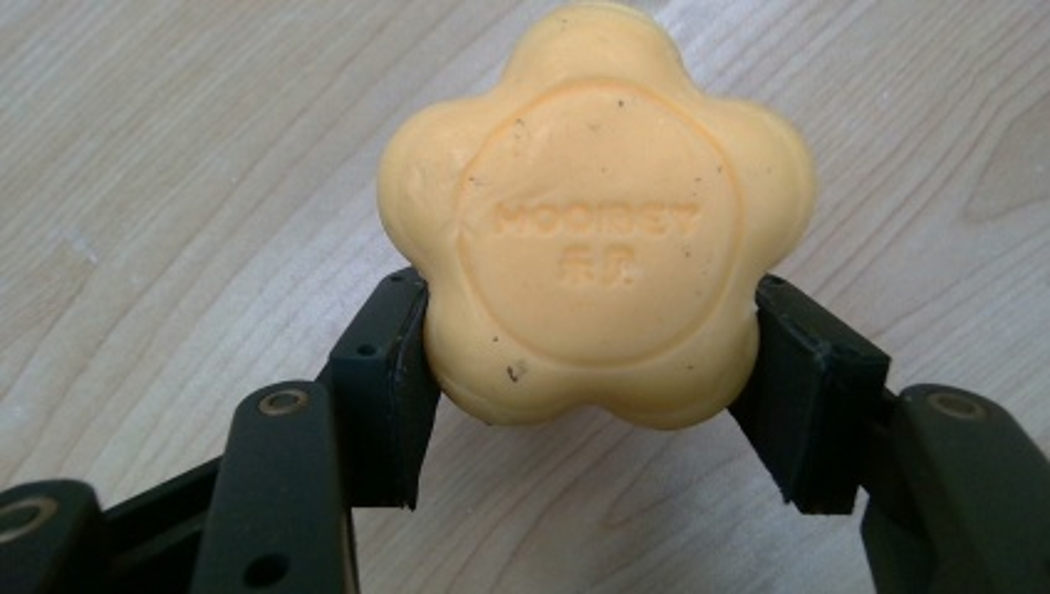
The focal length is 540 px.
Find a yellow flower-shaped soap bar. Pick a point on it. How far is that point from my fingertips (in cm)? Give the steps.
Where the fingertips would meet: pixel (571, 332), depth ~ 11.4 cm
Yellow flower-shaped soap bar: pixel (595, 194), depth ~ 6.1 cm
Forward = object depth - fingertip depth = 6.1 - 11.4 = -5.3 cm
Right of the fingertips ~ -0.2 cm
Down from the fingertips ~ -1.9 cm
Total distance = sqrt(forward**2 + right**2 + down**2) = sqrt((-5.3)**2 + (-0.2)**2 + (-1.9)**2) = 5.6 cm
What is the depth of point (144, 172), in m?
0.136
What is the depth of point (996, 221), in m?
0.121
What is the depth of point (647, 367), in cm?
6.5
